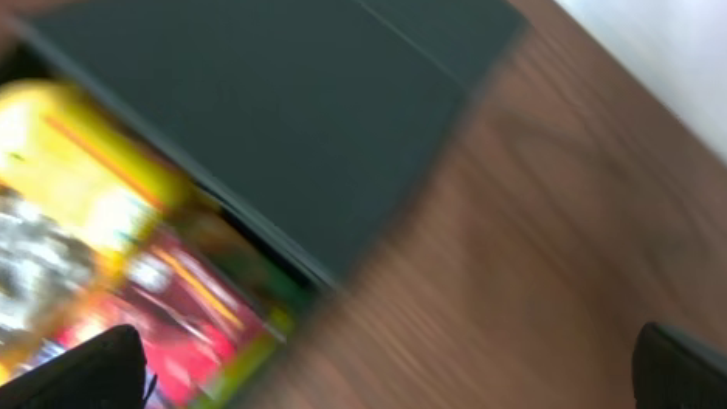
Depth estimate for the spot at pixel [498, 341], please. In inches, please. 12.8 inches.
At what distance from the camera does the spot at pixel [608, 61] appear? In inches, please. 14.4 inches.
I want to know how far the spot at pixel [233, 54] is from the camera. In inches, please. 11.2 inches.
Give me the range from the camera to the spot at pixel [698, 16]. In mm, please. 318 millimeters.
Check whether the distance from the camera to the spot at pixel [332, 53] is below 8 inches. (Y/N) N.
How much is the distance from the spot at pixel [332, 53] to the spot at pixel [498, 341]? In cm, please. 21.3 centimeters.
